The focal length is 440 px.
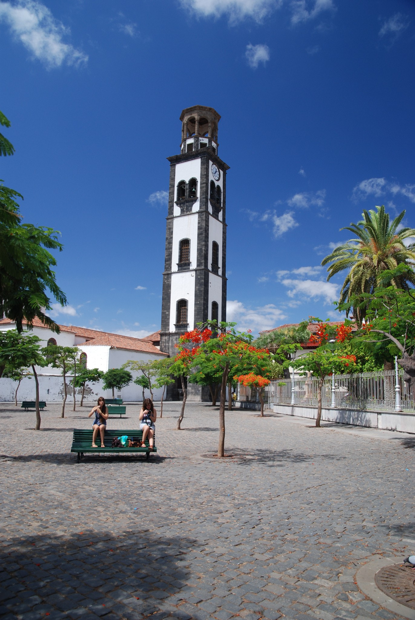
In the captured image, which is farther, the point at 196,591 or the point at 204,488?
the point at 204,488

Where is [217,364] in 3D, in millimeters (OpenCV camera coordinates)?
(227, 1197, 9648)

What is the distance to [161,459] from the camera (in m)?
9.97

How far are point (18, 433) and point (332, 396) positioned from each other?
13881 mm

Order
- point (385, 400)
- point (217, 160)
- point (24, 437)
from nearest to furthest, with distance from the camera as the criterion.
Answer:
point (24, 437)
point (385, 400)
point (217, 160)

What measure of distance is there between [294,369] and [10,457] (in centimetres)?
1361

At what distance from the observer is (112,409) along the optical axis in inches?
910

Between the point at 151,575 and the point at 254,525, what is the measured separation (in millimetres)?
1750

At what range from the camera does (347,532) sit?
4.88 metres

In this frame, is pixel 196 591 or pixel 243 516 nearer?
pixel 196 591

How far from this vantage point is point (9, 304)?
6.19 m

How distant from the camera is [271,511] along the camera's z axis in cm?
568

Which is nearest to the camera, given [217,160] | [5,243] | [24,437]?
[5,243]

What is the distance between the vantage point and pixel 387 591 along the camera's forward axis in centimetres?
339

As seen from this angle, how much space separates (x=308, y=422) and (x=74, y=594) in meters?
19.4

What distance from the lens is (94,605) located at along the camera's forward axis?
3.19m

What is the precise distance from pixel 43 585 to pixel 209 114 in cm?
5318

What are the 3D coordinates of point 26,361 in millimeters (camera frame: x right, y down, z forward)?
(-5220, 1488, 12633)

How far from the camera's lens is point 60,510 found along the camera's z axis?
220 inches

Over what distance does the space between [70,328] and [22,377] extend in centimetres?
1835

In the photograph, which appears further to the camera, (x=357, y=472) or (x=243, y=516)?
(x=357, y=472)

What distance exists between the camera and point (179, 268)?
156 feet

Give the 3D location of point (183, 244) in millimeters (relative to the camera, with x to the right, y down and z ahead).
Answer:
(-2651, -7209, 47969)
